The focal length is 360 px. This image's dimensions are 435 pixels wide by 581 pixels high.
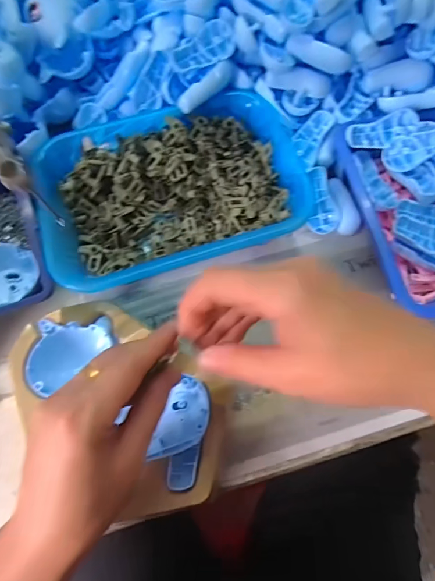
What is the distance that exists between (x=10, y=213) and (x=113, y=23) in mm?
237

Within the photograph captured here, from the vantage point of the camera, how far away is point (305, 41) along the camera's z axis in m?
0.346

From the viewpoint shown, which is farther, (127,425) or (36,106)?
(36,106)

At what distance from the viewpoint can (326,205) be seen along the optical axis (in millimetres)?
388

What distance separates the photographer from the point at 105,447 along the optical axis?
0.189 meters

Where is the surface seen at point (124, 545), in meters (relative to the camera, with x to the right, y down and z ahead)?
(-0.103, 0.281, 0.397)

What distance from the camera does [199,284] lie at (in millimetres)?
189

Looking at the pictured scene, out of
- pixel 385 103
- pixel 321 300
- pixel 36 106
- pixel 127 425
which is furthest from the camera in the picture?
pixel 36 106

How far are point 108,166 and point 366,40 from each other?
27.7 centimetres

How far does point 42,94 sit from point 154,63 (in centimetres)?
14.6

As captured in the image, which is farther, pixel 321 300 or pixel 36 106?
pixel 36 106

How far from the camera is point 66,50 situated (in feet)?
1.364

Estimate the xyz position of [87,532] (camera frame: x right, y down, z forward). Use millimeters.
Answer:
(-68, 126, 186)

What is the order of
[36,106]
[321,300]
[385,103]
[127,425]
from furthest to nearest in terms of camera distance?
[36,106] → [385,103] → [127,425] → [321,300]

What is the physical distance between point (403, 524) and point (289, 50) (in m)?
0.526

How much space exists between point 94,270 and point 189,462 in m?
0.196

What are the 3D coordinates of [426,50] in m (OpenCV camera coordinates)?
(0.205, -0.235, 0.353)

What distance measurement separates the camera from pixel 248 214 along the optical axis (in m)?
0.366

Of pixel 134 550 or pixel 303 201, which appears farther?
pixel 134 550

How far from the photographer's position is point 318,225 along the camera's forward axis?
391 millimetres

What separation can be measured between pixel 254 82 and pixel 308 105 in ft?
0.209

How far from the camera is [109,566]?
38.3 centimetres

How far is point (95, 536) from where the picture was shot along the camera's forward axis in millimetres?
188
